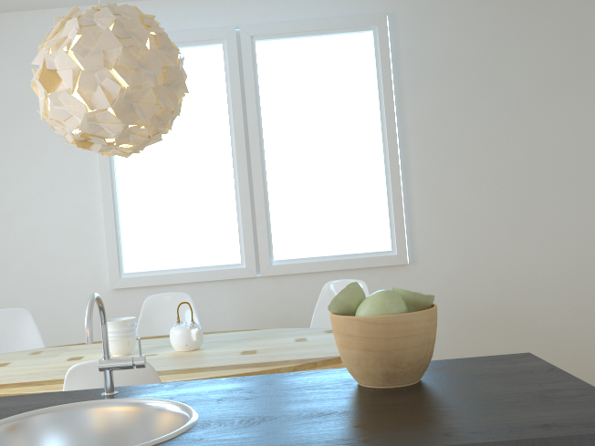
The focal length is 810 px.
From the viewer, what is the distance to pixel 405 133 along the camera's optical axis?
5.14 metres

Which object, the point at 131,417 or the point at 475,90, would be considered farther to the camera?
the point at 475,90

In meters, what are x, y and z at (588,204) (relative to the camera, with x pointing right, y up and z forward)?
(1.83, 0.12, 5.20)

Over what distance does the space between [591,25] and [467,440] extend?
4610 mm

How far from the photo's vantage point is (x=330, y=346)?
131 inches

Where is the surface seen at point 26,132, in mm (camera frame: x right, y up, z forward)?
(-1718, 574, 5044)

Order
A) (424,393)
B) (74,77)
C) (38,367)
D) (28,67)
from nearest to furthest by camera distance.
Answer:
(424,393), (74,77), (38,367), (28,67)

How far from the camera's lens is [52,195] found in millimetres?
5056

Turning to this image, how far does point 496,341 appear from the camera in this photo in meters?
5.18

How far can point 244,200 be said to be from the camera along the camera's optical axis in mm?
5057

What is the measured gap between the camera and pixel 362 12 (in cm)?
512

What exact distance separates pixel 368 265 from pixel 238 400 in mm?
3633

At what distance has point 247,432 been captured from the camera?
50.4 inches

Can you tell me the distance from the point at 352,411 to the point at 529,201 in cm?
408

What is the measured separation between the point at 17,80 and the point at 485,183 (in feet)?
9.97

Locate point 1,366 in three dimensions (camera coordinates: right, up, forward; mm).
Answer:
(-1291, -625, 3467)

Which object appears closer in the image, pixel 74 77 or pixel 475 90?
pixel 74 77

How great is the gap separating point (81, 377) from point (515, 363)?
1325mm

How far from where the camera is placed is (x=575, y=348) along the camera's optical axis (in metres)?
5.20

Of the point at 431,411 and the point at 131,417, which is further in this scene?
the point at 131,417

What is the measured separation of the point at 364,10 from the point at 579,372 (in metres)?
2.66

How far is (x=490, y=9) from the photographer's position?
515 centimetres

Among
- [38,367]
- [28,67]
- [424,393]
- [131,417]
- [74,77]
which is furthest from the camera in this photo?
[28,67]
